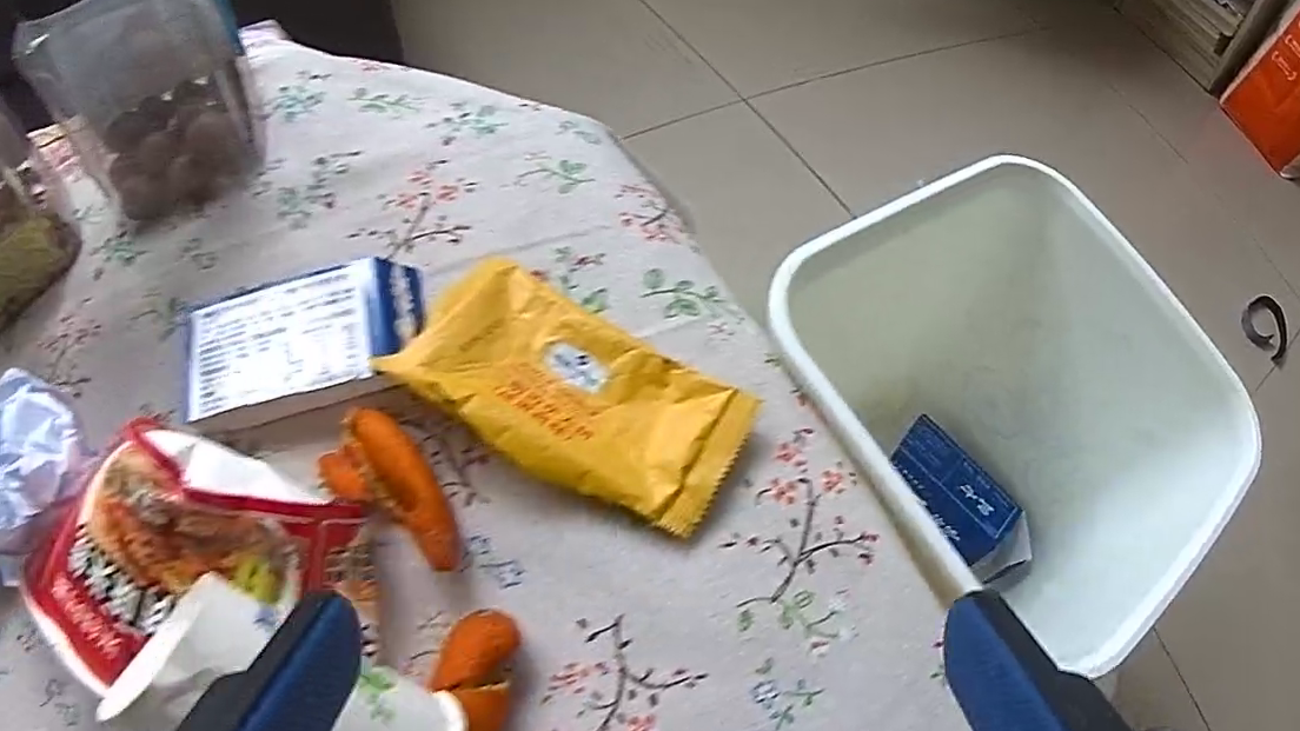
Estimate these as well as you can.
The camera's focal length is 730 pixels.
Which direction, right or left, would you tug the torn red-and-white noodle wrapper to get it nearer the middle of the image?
right
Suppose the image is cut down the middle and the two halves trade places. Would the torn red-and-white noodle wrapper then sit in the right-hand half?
yes
